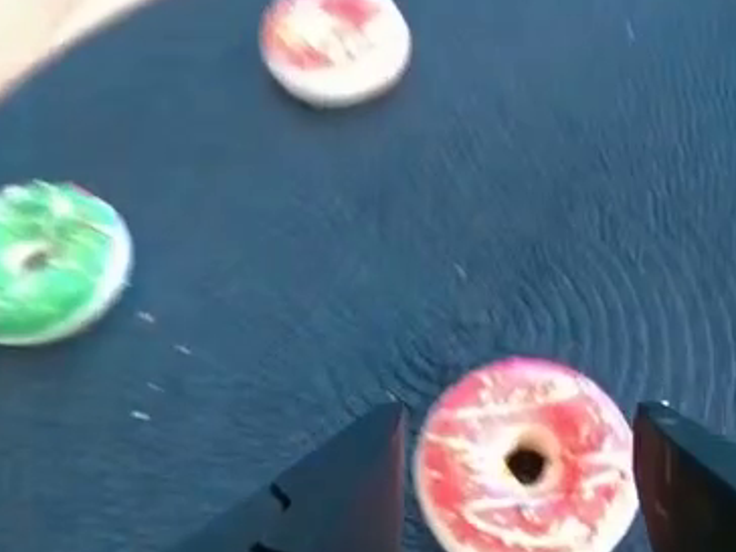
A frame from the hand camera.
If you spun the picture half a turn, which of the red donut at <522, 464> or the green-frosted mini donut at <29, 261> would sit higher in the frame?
the red donut

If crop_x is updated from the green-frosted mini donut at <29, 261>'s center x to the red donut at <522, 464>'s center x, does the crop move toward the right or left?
right

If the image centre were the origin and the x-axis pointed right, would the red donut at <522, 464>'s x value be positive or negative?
positive

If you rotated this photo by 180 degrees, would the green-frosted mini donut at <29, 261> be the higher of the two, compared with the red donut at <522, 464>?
no

